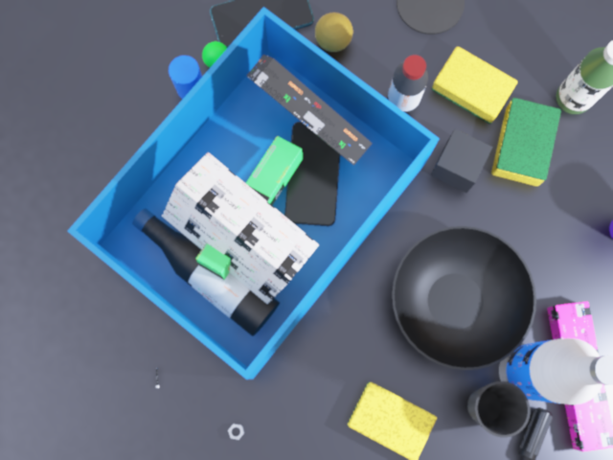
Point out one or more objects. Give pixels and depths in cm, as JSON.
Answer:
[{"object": "box", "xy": [238, 227], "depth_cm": 94.8}, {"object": "cylinder", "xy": [184, 74], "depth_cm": 107.5}]

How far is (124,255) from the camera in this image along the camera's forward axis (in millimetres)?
1095

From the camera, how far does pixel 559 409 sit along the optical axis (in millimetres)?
1057

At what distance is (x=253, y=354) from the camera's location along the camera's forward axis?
3.505ft

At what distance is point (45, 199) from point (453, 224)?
1.958 ft

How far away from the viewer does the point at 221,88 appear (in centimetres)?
109.2

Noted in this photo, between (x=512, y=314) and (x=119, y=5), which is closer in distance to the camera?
(x=512, y=314)

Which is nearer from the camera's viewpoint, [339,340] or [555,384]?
[555,384]

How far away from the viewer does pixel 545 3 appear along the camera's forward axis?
117.2 cm

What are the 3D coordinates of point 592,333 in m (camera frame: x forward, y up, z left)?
(1.041, -0.141, -0.391)

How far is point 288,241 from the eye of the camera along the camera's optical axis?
3.167 ft

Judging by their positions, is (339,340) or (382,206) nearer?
(382,206)

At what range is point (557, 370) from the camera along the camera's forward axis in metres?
0.85

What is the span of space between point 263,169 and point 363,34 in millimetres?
288

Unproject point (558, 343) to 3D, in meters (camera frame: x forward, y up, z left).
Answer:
(0.883, -0.132, -0.293)

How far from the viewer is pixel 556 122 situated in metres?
1.10

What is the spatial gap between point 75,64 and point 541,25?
28.08 inches

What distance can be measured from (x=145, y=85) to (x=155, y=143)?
6.70 inches
